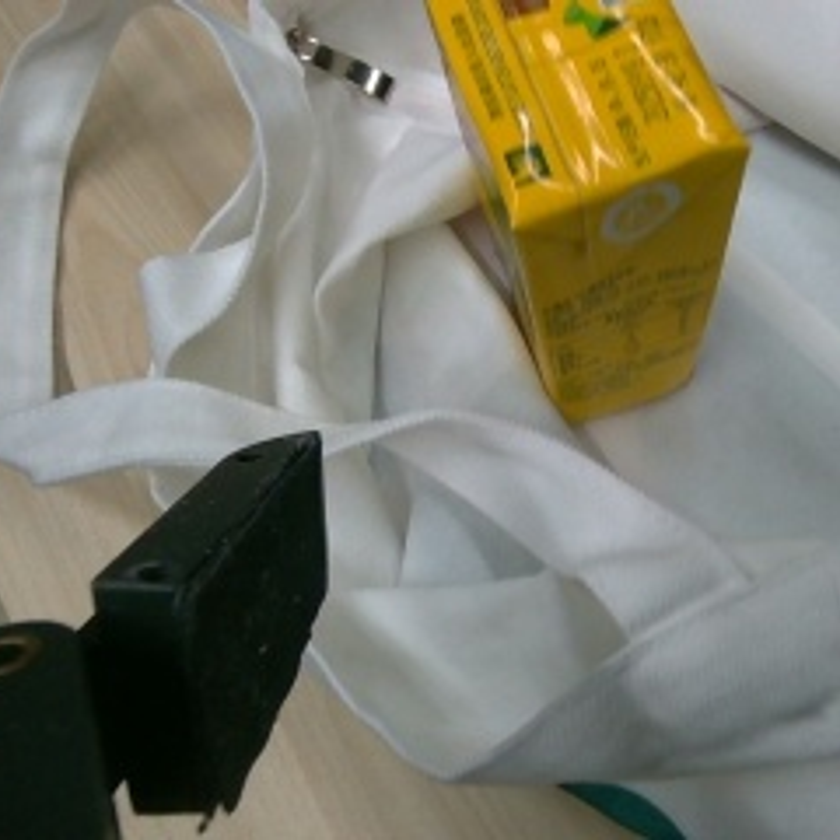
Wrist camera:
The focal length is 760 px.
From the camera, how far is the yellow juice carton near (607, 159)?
120 mm
